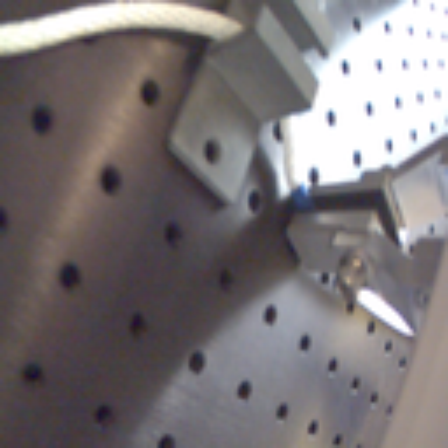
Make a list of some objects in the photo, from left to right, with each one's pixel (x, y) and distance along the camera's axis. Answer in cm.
1. white rope: [68, 26], 8.8 cm
2. gray metal bracket: [253, 78], 11.6 cm

